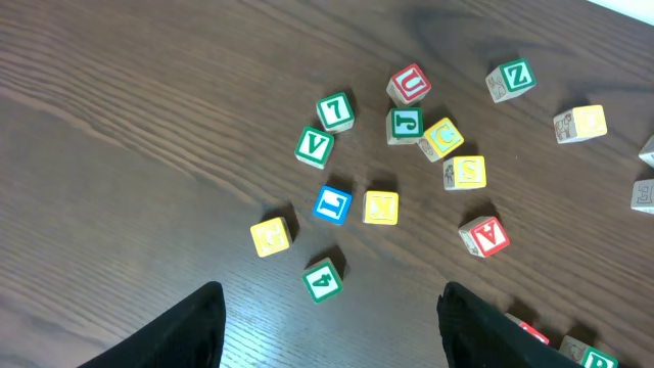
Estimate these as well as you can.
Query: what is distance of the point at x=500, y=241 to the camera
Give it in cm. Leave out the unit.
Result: 30.9
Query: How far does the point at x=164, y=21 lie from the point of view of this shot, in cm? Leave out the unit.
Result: 36.2
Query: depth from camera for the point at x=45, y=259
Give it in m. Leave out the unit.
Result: 0.338
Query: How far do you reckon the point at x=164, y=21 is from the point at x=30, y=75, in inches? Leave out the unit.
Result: 6.1
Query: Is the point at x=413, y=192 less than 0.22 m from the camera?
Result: No.
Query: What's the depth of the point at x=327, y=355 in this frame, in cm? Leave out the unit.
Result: 32.9
